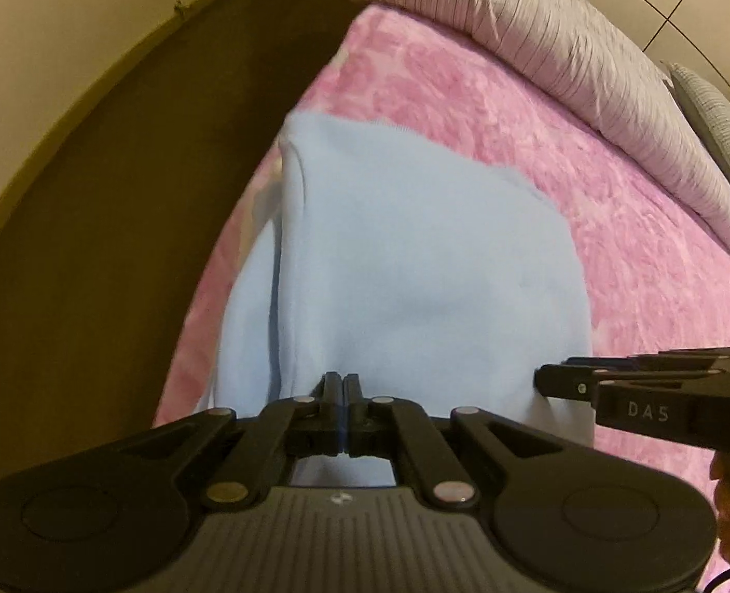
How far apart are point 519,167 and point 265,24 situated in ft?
5.118

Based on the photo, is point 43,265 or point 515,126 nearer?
point 515,126

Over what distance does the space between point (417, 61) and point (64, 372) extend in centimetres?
98.4

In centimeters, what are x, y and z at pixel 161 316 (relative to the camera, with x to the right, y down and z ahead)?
(-49.5, 5.1, 83.9)

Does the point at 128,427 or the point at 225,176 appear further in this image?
the point at 225,176

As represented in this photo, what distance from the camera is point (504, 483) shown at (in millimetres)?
67

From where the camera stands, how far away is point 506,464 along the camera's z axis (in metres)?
0.071

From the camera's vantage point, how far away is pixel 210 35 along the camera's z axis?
48.91 inches

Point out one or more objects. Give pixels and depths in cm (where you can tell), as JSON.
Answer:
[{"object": "striped grey-white duvet", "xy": [556, 45], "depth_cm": 46.8}, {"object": "pink rose-patterned bed", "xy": [649, 279], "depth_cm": 41.1}, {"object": "grey pillow", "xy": [712, 113]}, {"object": "light blue garment", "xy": [426, 269]}]

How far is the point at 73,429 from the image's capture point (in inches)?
26.33

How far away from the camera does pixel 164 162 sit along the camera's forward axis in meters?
0.979

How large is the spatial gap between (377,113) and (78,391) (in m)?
0.878

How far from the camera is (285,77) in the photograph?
1.236 metres

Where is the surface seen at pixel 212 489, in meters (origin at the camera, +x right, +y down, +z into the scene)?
(-0.029, 0.037, 0.063)

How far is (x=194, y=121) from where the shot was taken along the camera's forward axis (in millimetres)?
1059

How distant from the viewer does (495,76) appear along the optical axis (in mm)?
486

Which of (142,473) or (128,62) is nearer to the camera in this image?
(142,473)

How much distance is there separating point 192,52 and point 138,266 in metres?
0.947
